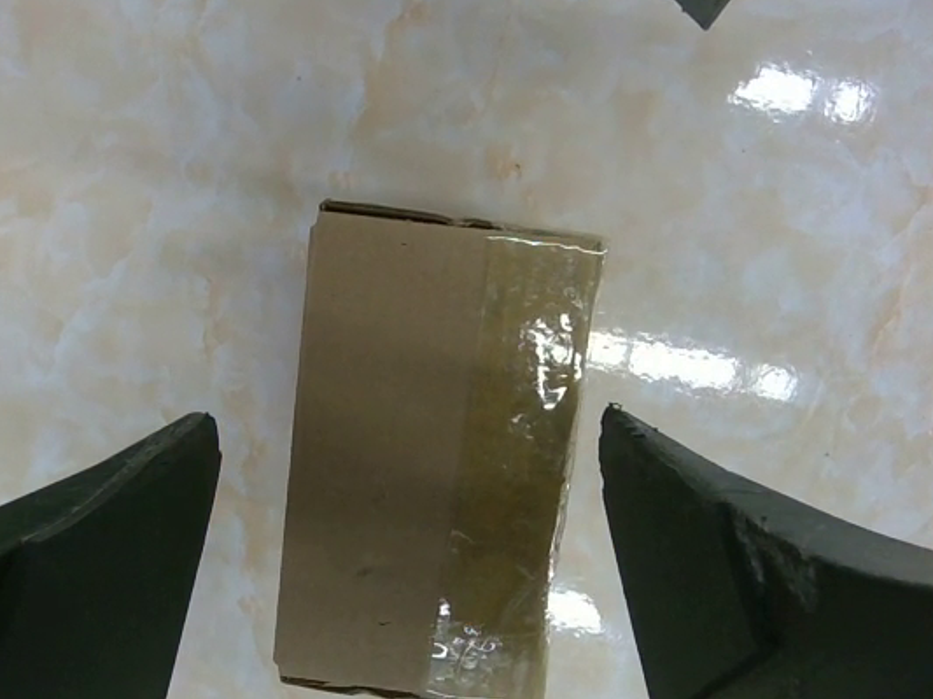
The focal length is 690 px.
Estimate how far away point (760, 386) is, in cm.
24.4
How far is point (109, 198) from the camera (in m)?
0.25
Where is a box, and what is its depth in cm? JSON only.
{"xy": [445, 324], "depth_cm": 14.6}
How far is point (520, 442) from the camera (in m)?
0.15
